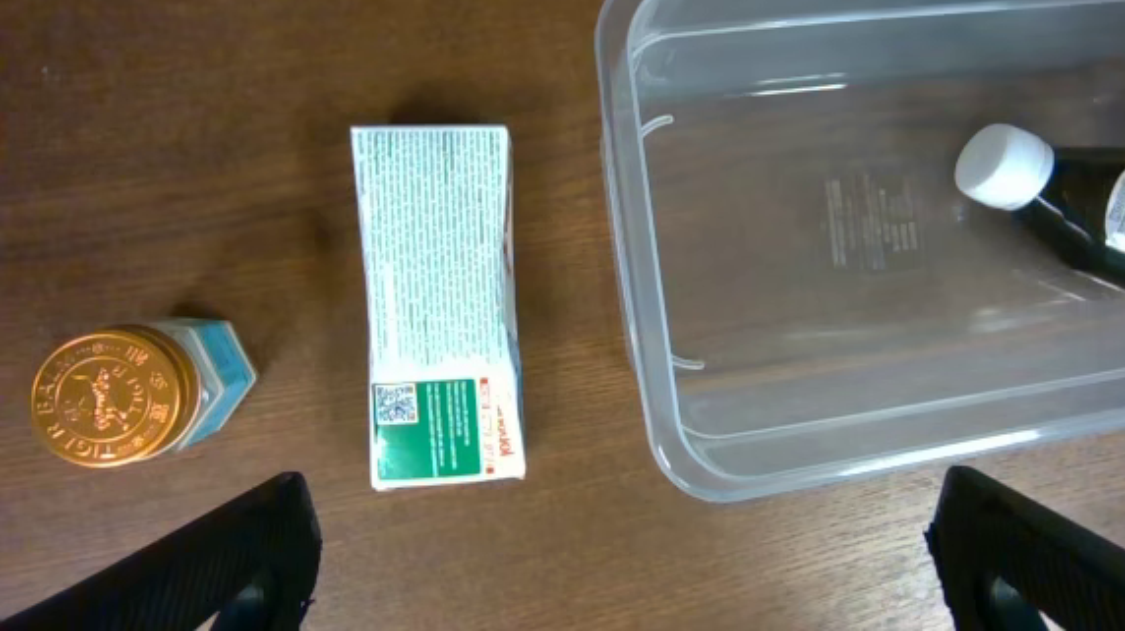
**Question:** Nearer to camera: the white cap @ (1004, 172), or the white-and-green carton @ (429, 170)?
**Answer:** white-and-green carton

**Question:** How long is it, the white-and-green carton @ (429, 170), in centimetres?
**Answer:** 11.8

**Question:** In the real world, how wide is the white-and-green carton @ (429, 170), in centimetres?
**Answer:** 4.6

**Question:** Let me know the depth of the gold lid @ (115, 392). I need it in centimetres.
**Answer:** 17.6

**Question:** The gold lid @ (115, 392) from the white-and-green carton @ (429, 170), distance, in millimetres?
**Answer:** 108

